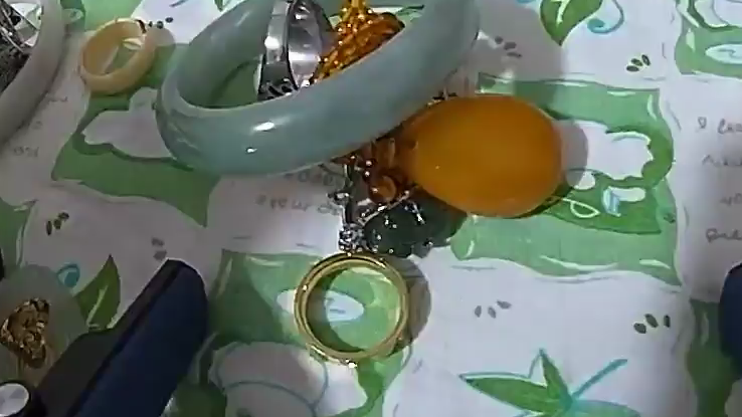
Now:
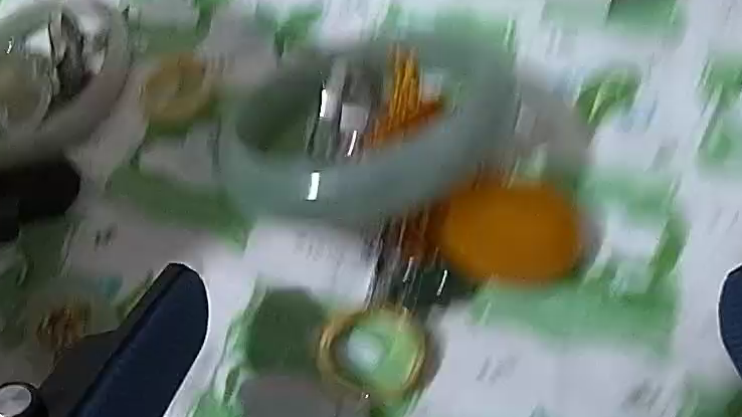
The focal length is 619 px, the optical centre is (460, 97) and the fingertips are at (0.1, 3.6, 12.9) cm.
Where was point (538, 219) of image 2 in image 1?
[513, 143]
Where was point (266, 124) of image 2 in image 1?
[210, 76]
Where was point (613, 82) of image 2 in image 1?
out of view
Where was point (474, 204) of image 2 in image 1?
[441, 133]
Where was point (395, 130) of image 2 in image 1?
[346, 61]
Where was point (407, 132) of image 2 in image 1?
[359, 60]
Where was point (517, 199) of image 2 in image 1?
[488, 124]
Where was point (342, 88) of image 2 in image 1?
[287, 27]
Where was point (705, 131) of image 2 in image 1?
[678, 36]
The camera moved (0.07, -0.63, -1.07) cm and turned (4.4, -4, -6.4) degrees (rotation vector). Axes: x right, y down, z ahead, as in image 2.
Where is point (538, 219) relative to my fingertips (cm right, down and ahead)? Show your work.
Match in image 1: (513, 143)
Lens distortion: too large to triangulate
Estimated depth ≈ 12.6 cm
Right of the camera = (x - centre x) × depth / focal length = (538 - 460) × 12.6 / 619 = 1.6 cm
Down from the camera = (y - centre y) × depth / focal length = (219 - 97) × 12.6 / 619 = 2.5 cm
From the fingertips = (right, down, depth) - fingertips = (1.6, 2.5, 12.6) - (0.1, 3.6, 12.9) = (1.5, -1.1, -0.3) cm
If I closed now, would that point be between the fingertips? maybe
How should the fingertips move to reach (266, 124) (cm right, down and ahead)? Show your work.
Match in image 1: (210, 76)
Lens distortion: too large to triangulate
Estimated depth ≈ 13.5 cm
Right of the camera ≈ -4.4 cm
Down from the camera ≈ 0.6 cm
From the fingertips = (right, down, depth) - fingertips = (-4.4, 0.6, 13.5) - (0.1, 3.6, 12.9) = (-4.5, -3.0, 0.6) cm
If I closed now, would that point be between the fingertips? no
